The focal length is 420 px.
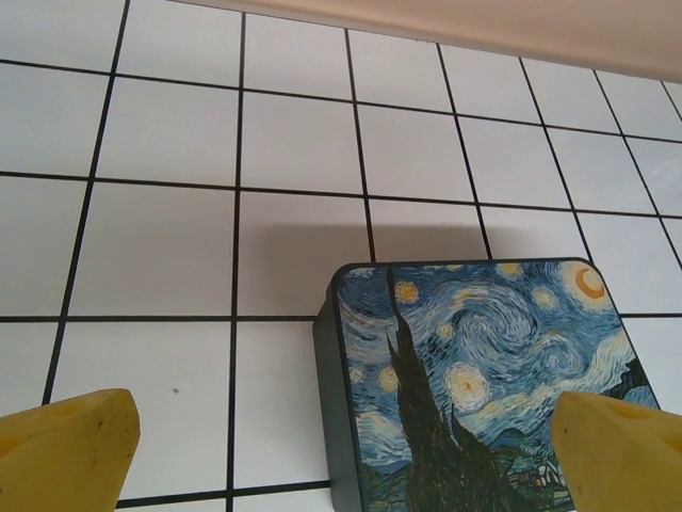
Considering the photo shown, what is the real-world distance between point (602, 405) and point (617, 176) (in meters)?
0.420

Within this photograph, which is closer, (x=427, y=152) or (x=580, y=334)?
(x=580, y=334)

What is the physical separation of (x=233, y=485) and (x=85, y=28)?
14.36 inches

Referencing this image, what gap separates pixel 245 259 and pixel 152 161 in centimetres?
10.2

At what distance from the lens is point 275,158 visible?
0.330 meters

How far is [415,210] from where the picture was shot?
1.116 ft

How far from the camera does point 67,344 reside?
242 mm

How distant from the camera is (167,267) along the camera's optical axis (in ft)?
0.900

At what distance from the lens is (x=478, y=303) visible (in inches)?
8.93

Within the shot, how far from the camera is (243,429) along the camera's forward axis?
0.244 metres

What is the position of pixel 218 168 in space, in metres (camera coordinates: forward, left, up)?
(0.315, 0.090, 0.068)

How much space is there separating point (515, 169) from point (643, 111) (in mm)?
220

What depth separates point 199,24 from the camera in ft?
1.222

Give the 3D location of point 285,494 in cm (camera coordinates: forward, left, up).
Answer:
(23.5, 3.0, -13.2)

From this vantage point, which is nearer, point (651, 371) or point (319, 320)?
point (319, 320)

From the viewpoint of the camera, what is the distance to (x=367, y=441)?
183 mm

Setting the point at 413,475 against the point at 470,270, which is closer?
the point at 413,475
